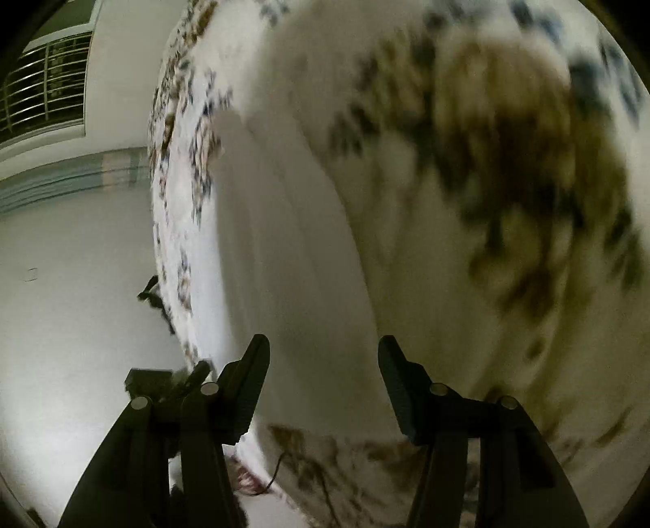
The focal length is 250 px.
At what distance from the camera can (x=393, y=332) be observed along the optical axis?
0.403 ft

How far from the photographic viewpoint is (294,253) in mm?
159

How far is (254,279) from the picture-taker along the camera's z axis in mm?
200

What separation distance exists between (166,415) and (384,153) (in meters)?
0.138

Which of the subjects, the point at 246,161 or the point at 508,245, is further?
the point at 246,161

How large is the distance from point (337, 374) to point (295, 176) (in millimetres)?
130

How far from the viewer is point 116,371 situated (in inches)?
51.42

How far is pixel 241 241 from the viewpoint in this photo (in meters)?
0.202

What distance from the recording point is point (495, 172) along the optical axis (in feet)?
0.241

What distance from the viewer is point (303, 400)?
0.196 meters

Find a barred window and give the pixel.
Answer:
[44,85]

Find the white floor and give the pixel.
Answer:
(81,305)

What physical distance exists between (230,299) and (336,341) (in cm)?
13.6

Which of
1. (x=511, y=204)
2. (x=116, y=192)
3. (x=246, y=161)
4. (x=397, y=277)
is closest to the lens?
(x=511, y=204)

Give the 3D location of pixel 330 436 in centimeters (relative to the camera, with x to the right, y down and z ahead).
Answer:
(0.8, 14.1, 18.3)

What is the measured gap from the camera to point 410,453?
0.421ft

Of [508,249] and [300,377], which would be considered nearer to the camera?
[508,249]

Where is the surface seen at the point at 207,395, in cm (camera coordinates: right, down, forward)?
(-3.9, 4.2, 7.2)

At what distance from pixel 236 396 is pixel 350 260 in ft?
0.283

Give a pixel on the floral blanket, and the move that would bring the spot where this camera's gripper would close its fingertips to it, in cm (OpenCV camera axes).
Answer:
[507,182], offset (7.0, -7.1, -5.8)
